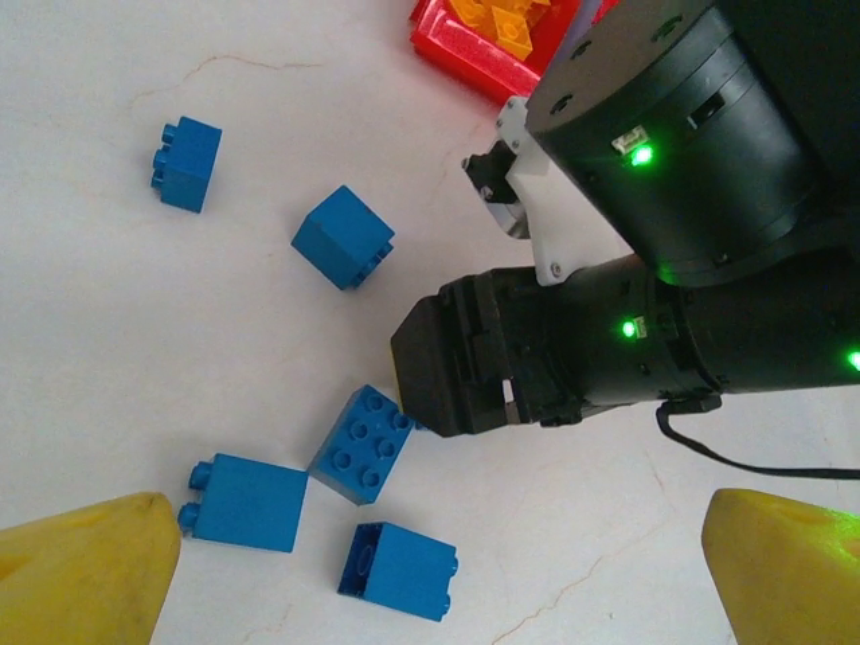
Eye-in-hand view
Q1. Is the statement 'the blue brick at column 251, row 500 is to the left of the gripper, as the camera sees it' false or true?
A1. true

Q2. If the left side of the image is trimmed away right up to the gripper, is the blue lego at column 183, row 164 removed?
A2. yes

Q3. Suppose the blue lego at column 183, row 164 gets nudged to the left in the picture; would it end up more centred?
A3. no

